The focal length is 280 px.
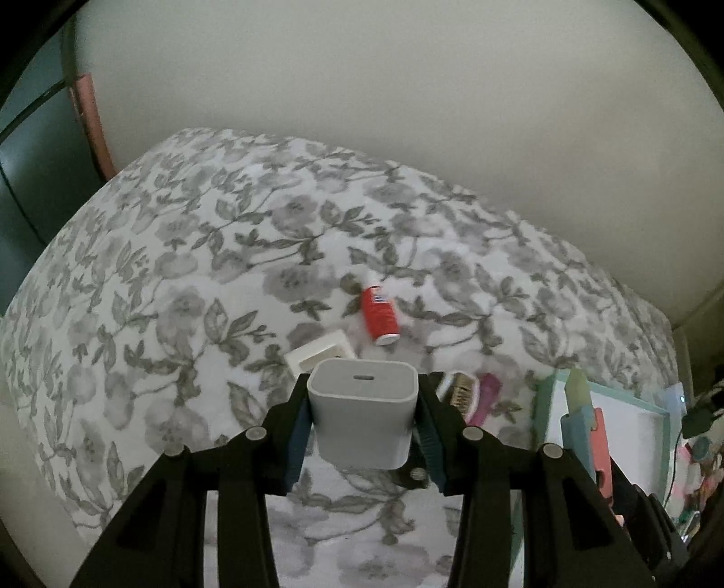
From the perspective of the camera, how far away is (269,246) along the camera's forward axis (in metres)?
0.30

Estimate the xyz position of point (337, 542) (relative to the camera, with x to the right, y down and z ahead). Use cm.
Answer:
(-1.8, 18.1, 16.1)

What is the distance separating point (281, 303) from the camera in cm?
26.4

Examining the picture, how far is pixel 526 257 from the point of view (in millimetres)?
334

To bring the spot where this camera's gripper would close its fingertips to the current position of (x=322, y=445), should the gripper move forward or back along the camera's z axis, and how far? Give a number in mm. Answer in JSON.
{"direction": "back", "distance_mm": 19}

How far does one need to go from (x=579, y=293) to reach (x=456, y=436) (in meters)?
0.38

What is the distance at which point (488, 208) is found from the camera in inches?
14.98

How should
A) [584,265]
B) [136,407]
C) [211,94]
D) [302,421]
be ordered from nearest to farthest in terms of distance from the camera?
1. [302,421]
2. [136,407]
3. [584,265]
4. [211,94]

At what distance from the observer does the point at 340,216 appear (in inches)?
13.30

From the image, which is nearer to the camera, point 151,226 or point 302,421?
point 302,421

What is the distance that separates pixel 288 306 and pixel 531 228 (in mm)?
383

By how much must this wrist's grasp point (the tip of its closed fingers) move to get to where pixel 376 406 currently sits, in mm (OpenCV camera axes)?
(6, -1, -36)

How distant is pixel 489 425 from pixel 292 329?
20.3 centimetres

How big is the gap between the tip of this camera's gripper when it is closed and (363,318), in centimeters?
13.7

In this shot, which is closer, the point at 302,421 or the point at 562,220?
the point at 302,421

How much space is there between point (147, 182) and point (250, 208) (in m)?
0.28

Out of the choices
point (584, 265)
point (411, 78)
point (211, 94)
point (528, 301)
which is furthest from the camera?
point (211, 94)

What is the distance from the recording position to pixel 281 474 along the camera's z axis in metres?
0.07

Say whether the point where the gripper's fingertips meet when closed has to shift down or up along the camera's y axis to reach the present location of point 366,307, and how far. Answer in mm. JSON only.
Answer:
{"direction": "up", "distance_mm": 38}

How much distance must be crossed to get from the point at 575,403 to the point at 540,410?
0.334ft

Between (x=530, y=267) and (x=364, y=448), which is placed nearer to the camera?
(x=364, y=448)

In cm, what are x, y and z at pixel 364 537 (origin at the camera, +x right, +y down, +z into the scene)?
(0.3, 17.8, 16.5)

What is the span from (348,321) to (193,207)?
11.55 inches

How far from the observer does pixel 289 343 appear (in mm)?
245

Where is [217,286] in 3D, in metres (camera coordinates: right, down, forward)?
(-0.152, -0.025, 0.268)

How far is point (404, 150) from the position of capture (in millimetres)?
424

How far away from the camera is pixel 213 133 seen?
1.560 ft
